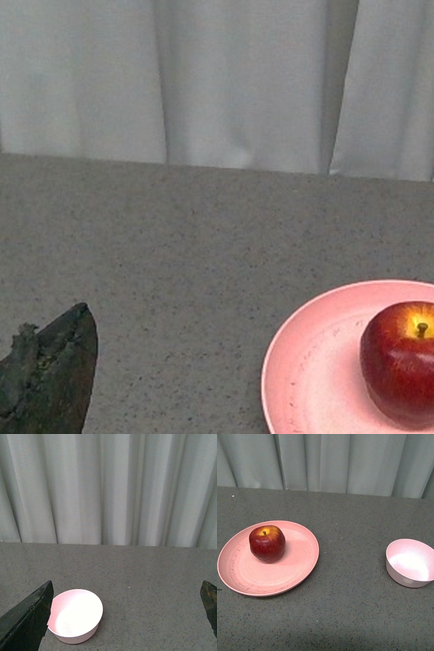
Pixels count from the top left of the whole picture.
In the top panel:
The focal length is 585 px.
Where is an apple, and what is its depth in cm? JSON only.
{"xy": [417, 363], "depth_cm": 37.3}
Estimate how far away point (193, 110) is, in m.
0.690
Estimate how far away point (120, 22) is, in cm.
62.7
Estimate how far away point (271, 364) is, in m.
0.425
